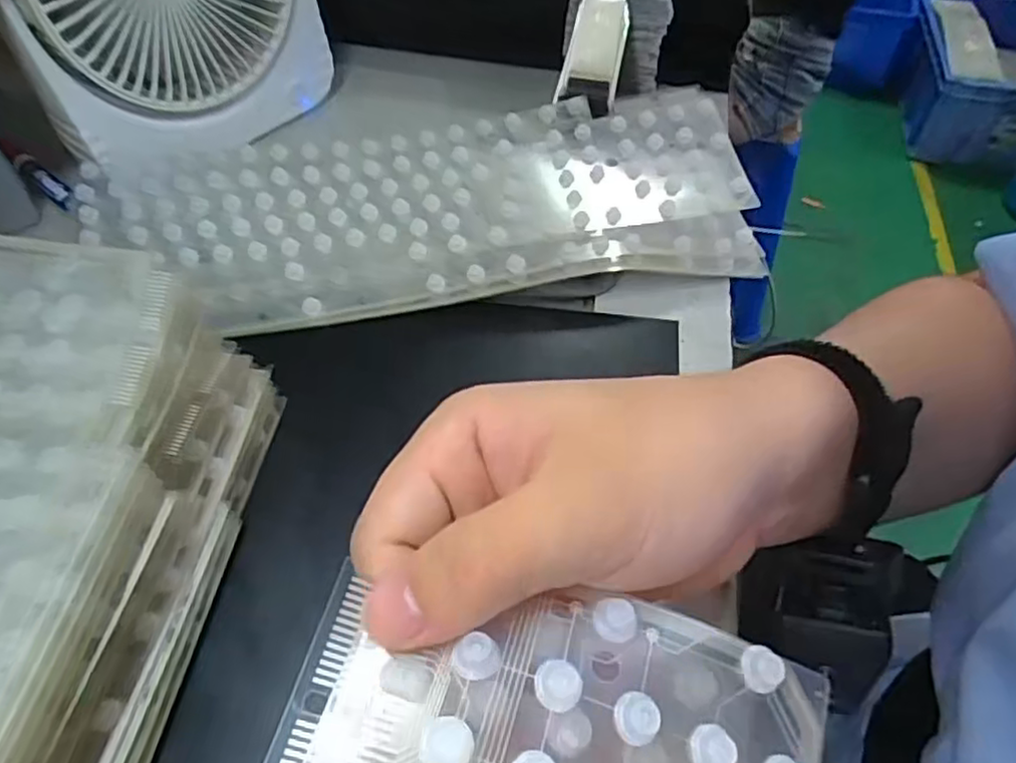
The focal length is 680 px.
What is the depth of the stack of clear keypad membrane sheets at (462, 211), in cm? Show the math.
Edge pixels: (91, 242), (742, 172)
Physical span: about 39.5 cm
Span in pixels = sqrt((742 - 91)^2 + (242 - 172)^2) = 655 px
Depth = focal length * physical span / span in pixels = 680 * 39.5 / 655 = 41.0 cm
